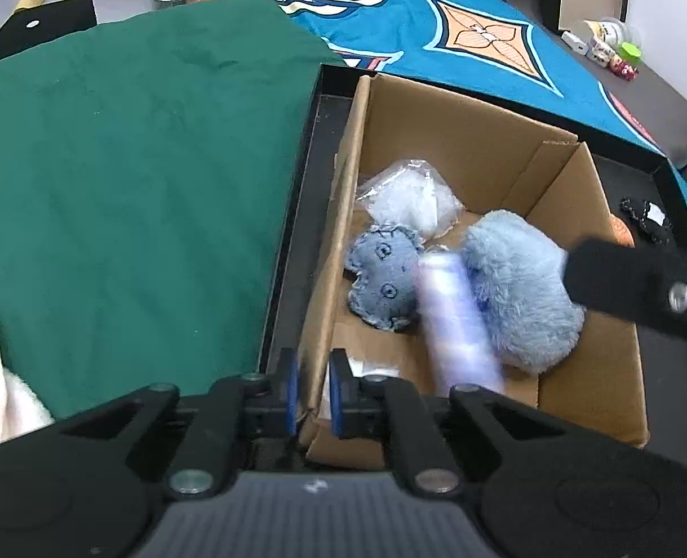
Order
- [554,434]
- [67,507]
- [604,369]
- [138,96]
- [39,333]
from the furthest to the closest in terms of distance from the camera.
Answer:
[138,96] → [39,333] → [604,369] → [554,434] → [67,507]

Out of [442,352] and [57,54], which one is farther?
[57,54]

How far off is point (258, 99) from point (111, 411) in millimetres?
318

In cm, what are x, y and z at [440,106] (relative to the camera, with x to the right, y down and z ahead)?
(5.8, -10.0, 22.7)

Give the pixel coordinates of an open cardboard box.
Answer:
(466, 131)

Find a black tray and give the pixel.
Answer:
(677, 200)

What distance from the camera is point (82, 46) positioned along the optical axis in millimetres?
340

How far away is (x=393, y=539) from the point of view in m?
0.049

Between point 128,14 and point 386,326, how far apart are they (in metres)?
1.446

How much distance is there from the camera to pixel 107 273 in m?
0.240

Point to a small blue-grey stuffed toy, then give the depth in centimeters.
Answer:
[382,277], 23.5 centimeters

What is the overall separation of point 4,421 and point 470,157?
320 millimetres

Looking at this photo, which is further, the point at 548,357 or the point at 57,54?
the point at 57,54

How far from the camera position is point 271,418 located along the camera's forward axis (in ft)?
0.305

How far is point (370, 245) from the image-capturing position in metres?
0.239

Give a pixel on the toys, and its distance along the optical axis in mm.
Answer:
[455, 327], 192 mm

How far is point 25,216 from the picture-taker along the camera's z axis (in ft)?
0.810

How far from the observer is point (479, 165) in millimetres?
258

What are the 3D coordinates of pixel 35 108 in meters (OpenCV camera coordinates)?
(-0.289, -0.159, 0.293)

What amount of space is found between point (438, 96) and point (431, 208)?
6.6 cm

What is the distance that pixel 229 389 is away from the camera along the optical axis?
9.5 cm

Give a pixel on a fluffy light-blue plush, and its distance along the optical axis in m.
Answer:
[517, 294], 0.191 m
